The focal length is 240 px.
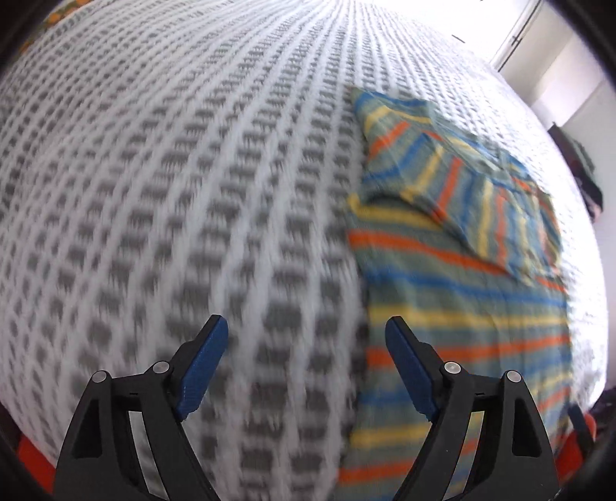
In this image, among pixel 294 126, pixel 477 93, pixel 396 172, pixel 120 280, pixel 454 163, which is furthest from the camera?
pixel 477 93

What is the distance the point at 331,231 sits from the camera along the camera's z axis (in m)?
0.16

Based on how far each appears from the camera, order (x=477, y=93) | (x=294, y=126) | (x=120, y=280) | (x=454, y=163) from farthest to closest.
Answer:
(x=477, y=93)
(x=454, y=163)
(x=294, y=126)
(x=120, y=280)

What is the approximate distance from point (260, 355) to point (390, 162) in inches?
6.88

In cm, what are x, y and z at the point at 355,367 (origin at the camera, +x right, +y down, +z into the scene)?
(3.0, 6.6, 12.7)

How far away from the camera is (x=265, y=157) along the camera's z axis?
0.583 feet

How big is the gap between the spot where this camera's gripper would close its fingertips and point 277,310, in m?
0.02

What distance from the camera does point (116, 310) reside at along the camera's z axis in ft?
0.36

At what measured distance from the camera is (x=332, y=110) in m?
0.21

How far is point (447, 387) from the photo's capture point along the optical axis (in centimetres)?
6.1

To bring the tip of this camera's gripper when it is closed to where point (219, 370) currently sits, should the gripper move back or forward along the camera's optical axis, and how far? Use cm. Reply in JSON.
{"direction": "back", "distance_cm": 1.9}

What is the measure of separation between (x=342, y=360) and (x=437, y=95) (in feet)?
1.39

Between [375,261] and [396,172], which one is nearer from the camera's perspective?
[375,261]

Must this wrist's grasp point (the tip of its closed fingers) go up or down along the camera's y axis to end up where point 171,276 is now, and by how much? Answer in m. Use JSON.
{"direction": "up", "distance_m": 0.022}

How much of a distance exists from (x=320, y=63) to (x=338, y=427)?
400 mm

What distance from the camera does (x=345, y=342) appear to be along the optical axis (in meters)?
0.13

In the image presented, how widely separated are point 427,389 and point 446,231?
5.83 inches

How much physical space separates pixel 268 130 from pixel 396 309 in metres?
0.18

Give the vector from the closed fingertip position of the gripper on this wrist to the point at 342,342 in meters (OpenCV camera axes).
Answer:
(0.022, 0.017, 0.001)

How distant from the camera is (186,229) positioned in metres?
0.14

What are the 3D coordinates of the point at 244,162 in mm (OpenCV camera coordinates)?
(-47, -72, 171)

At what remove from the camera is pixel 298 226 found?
15.9 cm

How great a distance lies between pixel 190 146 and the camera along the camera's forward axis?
166 millimetres

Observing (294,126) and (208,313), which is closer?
(208,313)

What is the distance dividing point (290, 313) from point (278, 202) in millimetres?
77

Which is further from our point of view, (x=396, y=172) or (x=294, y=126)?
(x=294, y=126)

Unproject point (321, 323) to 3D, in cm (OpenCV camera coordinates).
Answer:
(1.0, 4.0, 13.4)
